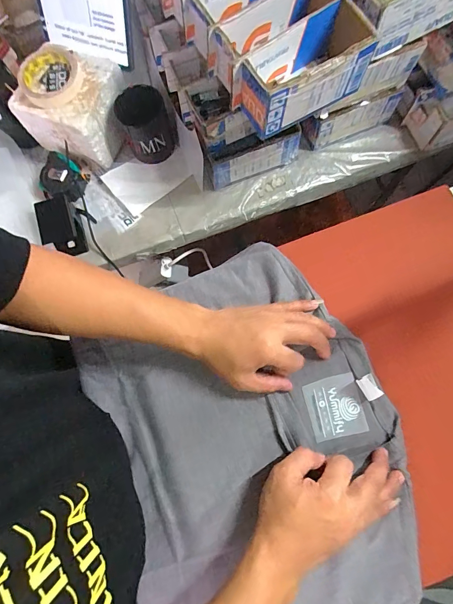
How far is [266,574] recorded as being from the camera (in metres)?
0.304

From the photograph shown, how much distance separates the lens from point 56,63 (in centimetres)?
56.0

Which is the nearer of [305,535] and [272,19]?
[305,535]

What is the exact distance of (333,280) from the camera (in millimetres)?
461

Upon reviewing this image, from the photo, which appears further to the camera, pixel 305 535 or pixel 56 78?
pixel 56 78

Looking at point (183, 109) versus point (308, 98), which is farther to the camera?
point (183, 109)

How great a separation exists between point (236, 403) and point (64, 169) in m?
0.482

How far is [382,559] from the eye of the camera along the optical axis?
14.22 inches

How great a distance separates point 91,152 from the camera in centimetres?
59.6

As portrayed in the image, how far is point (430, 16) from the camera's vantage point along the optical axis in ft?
1.512

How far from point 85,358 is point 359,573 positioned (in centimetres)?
38.8

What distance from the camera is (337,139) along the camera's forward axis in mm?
621

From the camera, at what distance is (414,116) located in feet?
1.939

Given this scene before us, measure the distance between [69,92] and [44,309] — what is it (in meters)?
0.401

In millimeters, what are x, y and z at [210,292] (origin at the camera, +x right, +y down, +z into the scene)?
(-20, -11, 439)

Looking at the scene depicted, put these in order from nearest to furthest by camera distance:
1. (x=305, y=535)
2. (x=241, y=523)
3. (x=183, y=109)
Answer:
1. (x=305, y=535)
2. (x=241, y=523)
3. (x=183, y=109)

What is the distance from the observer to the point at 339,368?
0.406 metres

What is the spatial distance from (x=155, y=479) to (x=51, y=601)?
203mm

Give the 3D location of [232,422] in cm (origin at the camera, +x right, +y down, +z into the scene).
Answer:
(0.7, 13.8, 40.2)

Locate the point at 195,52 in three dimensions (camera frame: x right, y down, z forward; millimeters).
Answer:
(-45, -362, 507)

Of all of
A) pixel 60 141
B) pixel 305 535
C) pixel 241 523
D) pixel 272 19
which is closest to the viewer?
pixel 305 535

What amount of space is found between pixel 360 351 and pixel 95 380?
323mm

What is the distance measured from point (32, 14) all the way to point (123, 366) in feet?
2.438
